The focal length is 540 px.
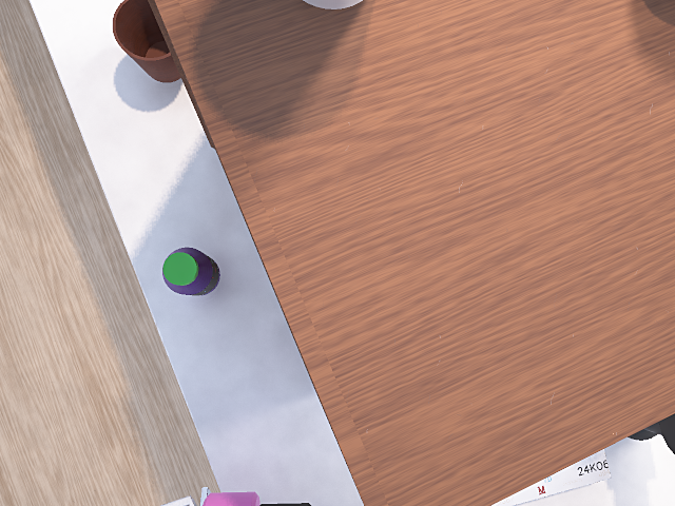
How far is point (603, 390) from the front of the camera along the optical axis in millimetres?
243

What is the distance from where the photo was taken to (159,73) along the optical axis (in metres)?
0.595

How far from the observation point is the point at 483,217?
24.4cm

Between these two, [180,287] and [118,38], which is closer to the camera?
[180,287]

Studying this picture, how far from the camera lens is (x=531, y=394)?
239 mm

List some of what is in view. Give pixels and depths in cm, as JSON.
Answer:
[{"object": "bottle", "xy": [190, 272], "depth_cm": 49.6}, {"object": "cup", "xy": [143, 40], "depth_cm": 61.5}]

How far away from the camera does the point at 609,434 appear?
241 mm

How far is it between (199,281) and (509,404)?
1.161ft

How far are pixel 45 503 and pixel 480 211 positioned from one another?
129.2cm

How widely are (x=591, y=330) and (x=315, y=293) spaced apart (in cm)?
12.5

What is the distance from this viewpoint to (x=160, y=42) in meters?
0.634

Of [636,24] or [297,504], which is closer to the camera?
[636,24]

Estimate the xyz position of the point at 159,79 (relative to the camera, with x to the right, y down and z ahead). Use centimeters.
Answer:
(-20.3, -19.8, 62.2)

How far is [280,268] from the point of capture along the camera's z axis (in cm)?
23.1

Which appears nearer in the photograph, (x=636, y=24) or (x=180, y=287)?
(x=636, y=24)

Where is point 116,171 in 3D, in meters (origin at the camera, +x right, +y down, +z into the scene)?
(-0.251, -0.093, 0.619)

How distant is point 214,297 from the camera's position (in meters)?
0.619

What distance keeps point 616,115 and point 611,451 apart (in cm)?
53.8
